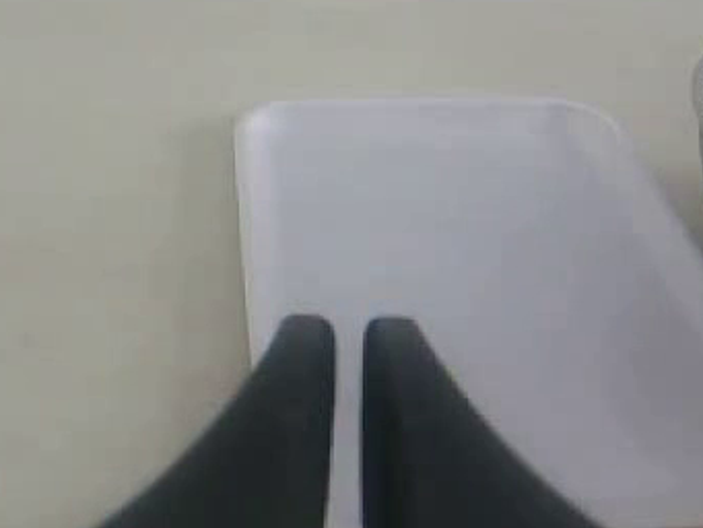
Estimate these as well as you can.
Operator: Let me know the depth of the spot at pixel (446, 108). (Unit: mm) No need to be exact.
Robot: 523 millimetres, roughly.
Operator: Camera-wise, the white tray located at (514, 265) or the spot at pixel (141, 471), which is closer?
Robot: The spot at pixel (141, 471) is closer.
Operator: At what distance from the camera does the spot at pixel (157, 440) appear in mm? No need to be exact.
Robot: The camera is 343 millimetres from the spot at pixel (157, 440).
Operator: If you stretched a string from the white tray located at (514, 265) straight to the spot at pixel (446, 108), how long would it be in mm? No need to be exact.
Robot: Best guess: 126 millimetres.
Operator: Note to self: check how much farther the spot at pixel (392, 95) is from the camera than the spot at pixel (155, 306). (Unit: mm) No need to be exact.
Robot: 142 millimetres more distance.
